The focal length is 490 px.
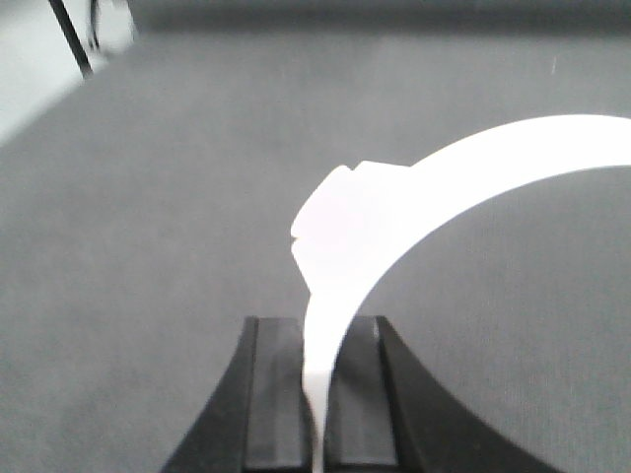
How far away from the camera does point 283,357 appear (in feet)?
0.315

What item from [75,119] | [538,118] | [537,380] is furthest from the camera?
[75,119]

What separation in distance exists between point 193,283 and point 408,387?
1.390 ft

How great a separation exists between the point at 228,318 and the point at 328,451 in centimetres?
38.0

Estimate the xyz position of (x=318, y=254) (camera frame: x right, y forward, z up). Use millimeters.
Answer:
(1, 108, -8)

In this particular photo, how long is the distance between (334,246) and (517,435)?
12.21 inches

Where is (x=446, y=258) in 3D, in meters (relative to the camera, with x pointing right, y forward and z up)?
(0.126, 0.469, -0.037)

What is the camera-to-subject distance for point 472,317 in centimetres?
41.8

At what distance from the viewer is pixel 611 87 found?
2.114 ft

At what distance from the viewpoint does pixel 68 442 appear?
0.382 m

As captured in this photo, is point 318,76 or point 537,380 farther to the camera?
point 318,76

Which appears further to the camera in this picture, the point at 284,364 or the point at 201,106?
the point at 201,106

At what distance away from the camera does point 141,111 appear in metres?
0.754

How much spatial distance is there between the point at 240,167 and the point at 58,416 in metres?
0.337

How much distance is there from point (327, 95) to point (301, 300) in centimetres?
37.7

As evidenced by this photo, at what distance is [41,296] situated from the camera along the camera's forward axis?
497mm

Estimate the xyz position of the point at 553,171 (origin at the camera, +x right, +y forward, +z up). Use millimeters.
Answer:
(53, 110, 11)

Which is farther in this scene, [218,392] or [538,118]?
[538,118]

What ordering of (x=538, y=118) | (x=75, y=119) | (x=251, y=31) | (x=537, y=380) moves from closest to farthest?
(x=537, y=380)
(x=538, y=118)
(x=75, y=119)
(x=251, y=31)

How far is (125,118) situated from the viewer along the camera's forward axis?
0.745 metres

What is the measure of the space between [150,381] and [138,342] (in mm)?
45

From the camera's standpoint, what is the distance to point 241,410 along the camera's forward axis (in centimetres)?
8.4

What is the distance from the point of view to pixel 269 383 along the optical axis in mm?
90
